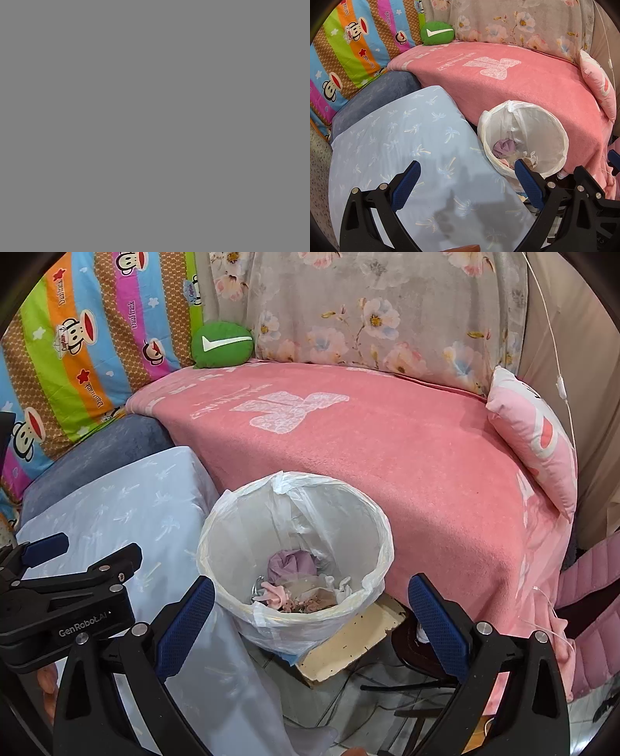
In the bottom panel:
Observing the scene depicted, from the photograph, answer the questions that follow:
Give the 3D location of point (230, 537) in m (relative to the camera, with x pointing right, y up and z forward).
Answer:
(-0.127, -0.038, 0.359)

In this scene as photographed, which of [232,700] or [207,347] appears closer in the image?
[232,700]

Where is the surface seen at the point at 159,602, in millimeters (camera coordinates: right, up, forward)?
(-187, -110, 236)

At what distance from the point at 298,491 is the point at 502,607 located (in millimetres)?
376

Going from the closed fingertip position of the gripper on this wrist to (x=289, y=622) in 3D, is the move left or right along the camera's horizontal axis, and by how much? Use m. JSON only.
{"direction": "left", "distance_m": 0.023}

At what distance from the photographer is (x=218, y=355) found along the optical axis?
0.990 metres

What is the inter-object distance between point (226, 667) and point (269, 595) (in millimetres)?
222

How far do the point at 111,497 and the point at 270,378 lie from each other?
0.656 m

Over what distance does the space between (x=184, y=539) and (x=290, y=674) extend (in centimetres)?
73.3

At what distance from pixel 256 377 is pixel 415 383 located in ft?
1.921

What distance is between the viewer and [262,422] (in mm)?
471

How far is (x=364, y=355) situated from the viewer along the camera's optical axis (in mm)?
808

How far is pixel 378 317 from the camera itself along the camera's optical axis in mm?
641

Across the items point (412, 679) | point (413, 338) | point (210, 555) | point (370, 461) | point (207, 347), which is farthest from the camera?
point (207, 347)

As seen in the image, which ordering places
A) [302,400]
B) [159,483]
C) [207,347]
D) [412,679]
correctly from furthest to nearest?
[207,347] → [412,679] → [302,400] → [159,483]

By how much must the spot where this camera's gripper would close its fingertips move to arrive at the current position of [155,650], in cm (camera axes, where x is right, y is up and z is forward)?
(-5.4, -1.1, -7.0)

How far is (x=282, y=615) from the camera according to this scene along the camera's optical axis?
221 millimetres

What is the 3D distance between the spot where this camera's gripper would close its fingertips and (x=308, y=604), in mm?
278

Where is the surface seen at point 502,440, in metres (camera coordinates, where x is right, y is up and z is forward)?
(0.486, 0.183, 0.447)

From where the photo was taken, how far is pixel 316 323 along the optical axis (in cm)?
78.7

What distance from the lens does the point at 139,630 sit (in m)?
0.063

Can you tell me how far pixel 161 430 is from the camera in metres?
0.727

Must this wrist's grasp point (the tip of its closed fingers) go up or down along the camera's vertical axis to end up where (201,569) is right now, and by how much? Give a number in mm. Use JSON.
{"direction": "down", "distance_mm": 31}

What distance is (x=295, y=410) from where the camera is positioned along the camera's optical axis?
51.6 cm

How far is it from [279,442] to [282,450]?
19 millimetres

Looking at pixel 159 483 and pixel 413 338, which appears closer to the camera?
pixel 159 483

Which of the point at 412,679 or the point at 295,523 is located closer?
the point at 295,523
